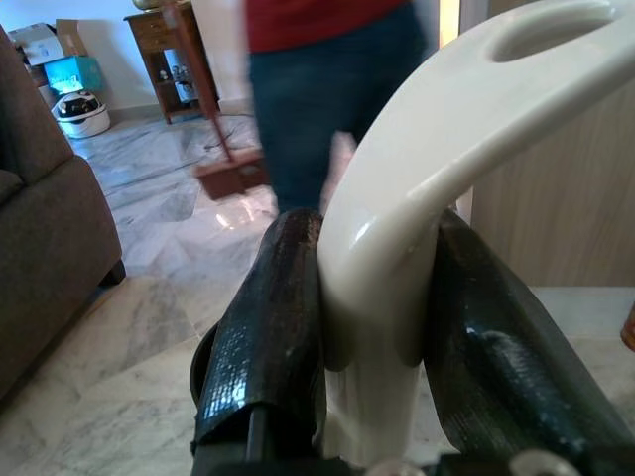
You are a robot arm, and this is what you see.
How far apart are pixel (491,187) and pixel (562,231) in real space, point to point, in meters? Reply in plain English.
Answer: roughly 0.210m
Not the pixel distance, the real one: how far is pixel (92,382) from pixel (380,439), in meters? Reply in plain English.
Answer: Best guess: 1.202m.
In this picture, how far from the camera is pixel (76,450), in meters? Reply in plain English.
Answer: 0.914m.
